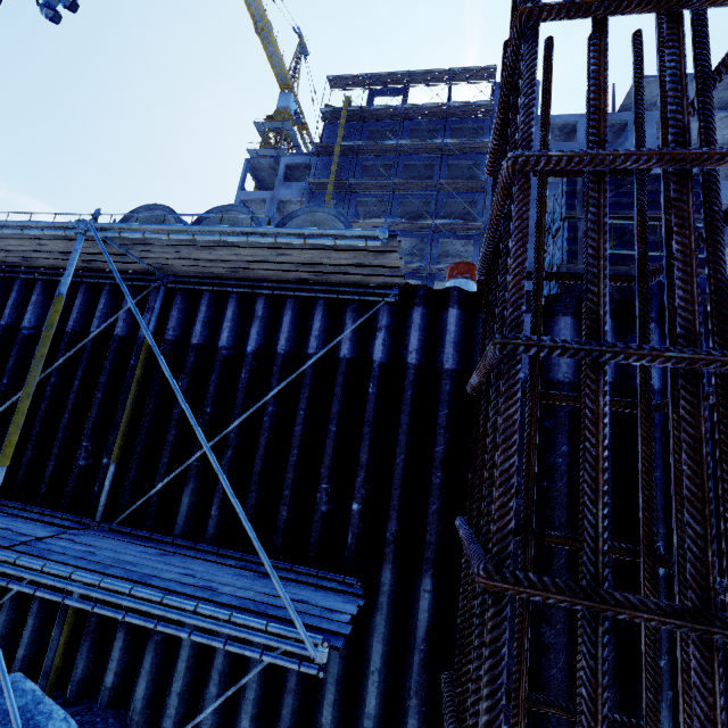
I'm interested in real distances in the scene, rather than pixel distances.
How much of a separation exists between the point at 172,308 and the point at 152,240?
4.87 feet

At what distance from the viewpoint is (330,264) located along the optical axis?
493 centimetres

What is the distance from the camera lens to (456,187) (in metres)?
31.7

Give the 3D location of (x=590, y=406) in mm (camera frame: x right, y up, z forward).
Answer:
(402, -76, 646)

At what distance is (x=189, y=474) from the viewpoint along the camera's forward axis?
17.6 ft

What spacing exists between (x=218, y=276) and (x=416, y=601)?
564cm

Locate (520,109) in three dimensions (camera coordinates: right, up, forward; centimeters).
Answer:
(35, 57, 82)

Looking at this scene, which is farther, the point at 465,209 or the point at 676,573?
the point at 465,209

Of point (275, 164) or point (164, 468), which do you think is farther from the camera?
point (275, 164)

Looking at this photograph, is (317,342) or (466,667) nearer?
(466,667)

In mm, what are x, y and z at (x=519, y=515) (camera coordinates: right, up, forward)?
(1915, -1872, 4488)

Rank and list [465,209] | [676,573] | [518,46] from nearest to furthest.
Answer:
1. [676,573]
2. [518,46]
3. [465,209]

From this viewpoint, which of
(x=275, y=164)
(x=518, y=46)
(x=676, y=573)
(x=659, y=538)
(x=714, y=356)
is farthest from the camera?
(x=275, y=164)

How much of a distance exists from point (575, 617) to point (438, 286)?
30408 mm

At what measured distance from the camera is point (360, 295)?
5.42 m

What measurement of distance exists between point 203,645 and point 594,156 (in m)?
6.46

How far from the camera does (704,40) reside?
93 centimetres

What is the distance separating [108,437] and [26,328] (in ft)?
9.08

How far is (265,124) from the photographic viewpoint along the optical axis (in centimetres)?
5147

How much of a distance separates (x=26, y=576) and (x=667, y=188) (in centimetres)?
566

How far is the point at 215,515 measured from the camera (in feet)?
16.9

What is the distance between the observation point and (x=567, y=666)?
4.12 metres

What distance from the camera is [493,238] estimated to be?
101cm
